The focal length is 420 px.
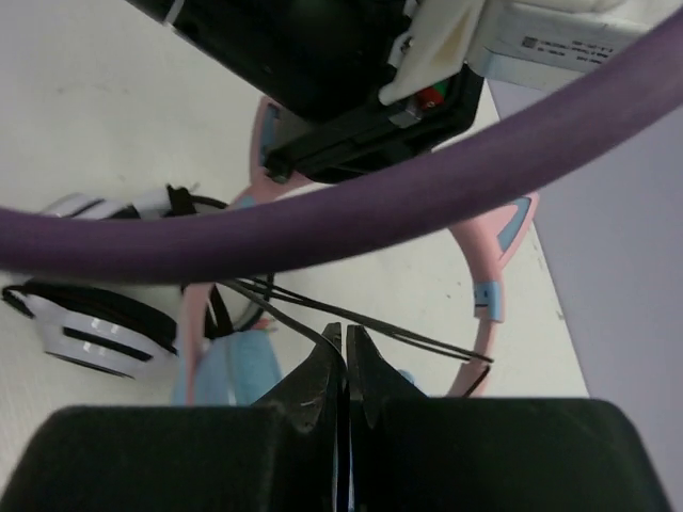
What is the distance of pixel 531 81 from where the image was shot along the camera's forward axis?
0.364 ft

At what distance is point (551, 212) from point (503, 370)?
0.805ft

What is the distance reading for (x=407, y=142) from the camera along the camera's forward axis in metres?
0.16

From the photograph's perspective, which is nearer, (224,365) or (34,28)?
(224,365)

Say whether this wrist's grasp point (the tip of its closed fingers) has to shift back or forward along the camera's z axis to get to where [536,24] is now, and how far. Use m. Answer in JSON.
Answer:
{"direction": "back", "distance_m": 0.051}

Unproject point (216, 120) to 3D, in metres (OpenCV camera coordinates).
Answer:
(-0.141, -0.150, 0.451)

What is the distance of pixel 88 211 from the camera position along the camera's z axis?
0.992ft

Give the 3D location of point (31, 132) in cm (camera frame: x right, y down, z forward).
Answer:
(-28.3, -11.3, 37.2)

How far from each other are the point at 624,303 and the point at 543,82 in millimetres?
562

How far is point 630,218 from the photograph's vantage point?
0.53m

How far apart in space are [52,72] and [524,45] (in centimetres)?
44.6

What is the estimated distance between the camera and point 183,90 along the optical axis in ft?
1.45

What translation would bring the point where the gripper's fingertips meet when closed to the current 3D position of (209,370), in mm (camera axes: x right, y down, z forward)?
(-69, 35, 68)

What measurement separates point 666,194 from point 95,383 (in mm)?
635

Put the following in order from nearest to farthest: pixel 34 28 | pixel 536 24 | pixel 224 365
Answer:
pixel 536 24 → pixel 224 365 → pixel 34 28

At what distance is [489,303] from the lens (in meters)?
0.22

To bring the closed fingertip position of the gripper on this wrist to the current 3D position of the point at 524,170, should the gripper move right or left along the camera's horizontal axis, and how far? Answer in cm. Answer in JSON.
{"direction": "right", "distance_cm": 2.5}

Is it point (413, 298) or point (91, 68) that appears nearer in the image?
point (91, 68)

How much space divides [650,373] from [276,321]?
19.58 inches

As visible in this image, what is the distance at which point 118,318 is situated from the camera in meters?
0.29

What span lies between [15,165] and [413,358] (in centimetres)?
44.5

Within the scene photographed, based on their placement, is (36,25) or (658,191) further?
(658,191)

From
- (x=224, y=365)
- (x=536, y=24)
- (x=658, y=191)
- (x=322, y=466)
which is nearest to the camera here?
(x=322, y=466)

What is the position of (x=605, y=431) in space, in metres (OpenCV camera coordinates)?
(0.020, 0.013, 0.032)

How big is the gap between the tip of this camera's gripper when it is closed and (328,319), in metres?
0.32

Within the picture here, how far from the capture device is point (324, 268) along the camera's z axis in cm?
47.7

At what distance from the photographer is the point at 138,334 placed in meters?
0.30
